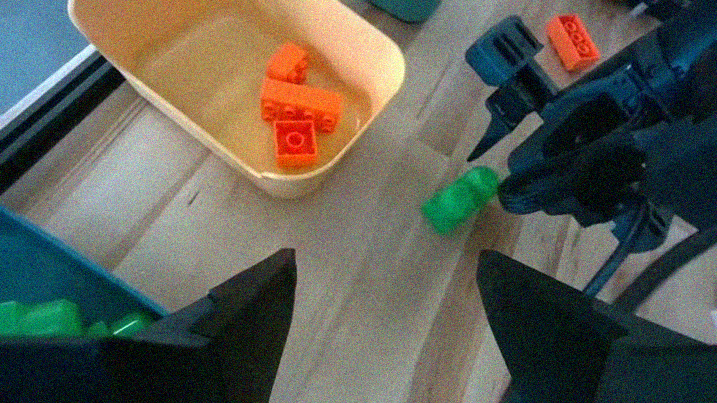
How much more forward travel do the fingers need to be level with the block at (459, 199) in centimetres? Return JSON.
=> {"value_cm": 18.6}
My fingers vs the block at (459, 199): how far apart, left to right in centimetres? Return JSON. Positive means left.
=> {"left_cm": -7.0}
